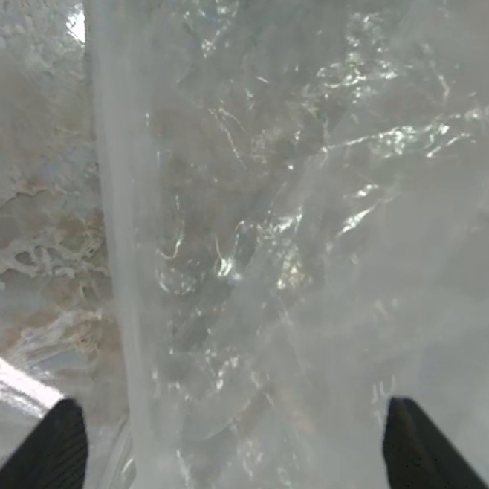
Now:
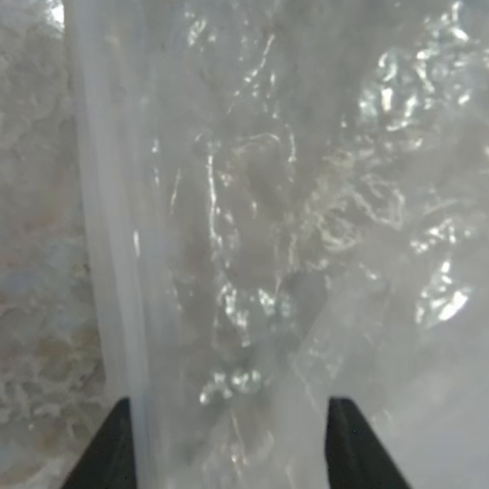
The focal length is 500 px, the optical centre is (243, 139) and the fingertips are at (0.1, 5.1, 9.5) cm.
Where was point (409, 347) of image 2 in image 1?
[342, 250]
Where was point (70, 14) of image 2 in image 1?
out of view
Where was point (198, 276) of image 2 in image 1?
[180, 183]
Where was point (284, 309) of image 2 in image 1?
[245, 212]
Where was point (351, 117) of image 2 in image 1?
[304, 65]
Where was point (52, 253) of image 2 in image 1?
[73, 152]
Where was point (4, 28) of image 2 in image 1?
out of view
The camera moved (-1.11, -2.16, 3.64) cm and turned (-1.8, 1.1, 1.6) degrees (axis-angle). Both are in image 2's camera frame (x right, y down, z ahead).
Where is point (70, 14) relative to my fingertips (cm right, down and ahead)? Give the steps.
Same point in image 1: out of view, so can't triangulate
Estimated depth: about 9.7 cm
Right of the camera = (x - centre x) * depth / focal length = (70 - 243) * 9.7 / 500 = -3.4 cm
Down from the camera = (y - centre y) * depth / focal length = (14 - 139) * 9.7 / 500 = -2.4 cm
Offset = (right, down, depth) - fingertips = (-3.4, -2.4, 9.7) - (0.1, 5.1, 9.5) = (-3.5, -7.5, 0.2) cm
Between the fingers? no
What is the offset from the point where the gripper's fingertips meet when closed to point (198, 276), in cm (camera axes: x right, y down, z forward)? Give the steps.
Same point in image 1: (180, 183)
Lens distortion: small
Without the rotation = (180, 183) rotated by (1.8, -1.1, -1.6) degrees = (171, 169)
Disparity in y = 169 - 276 = -107 px
Pixels from centre = 169 - 139 = 30 px
Depth = (focal length * move down - pixels from centre * move ahead) / disparity = (500 * (-2.16) - 30 * 3.64) / (-107) = (-1080 - 109.2) / (-107) = -1189.2 / (-107) = 11.1 cm
Right of the camera: about -1.0 cm
Down from the camera: about 2.8 cm
Offset = (right, down, depth) - fingertips = (-1.0, 2.8, 11.1) - (0.1, 5.1, 9.5) = (-1.1, -2.3, 1.6) cm
Between the fingers? no
